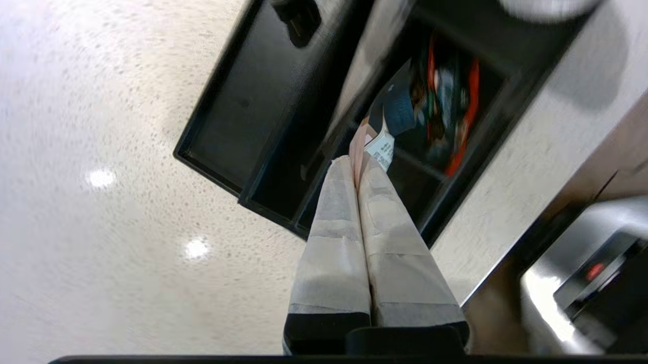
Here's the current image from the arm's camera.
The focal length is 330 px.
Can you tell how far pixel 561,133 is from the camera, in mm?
Estimated at 282 mm.
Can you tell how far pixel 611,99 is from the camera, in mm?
Estimated at 274 mm.
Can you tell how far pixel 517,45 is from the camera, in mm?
Estimated at 268 mm.
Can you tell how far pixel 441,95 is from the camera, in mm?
Estimated at 226 mm.
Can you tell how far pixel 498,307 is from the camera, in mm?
Estimated at 1056 mm.
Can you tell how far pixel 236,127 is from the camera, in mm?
Estimated at 310 mm.
